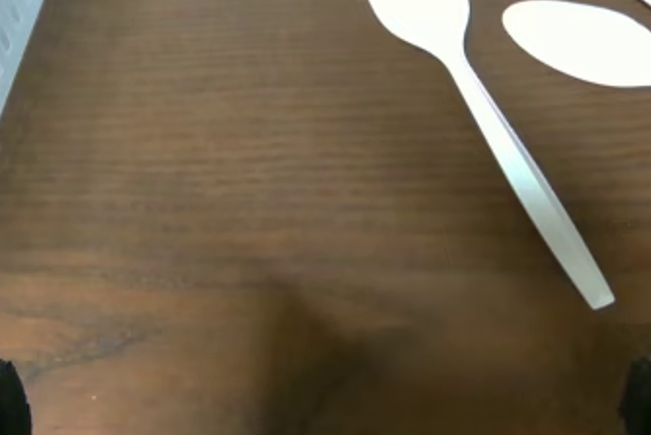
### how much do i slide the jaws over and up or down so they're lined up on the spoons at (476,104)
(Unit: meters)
0.059 m right; 0.001 m up

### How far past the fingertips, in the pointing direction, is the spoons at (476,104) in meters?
0.148 m

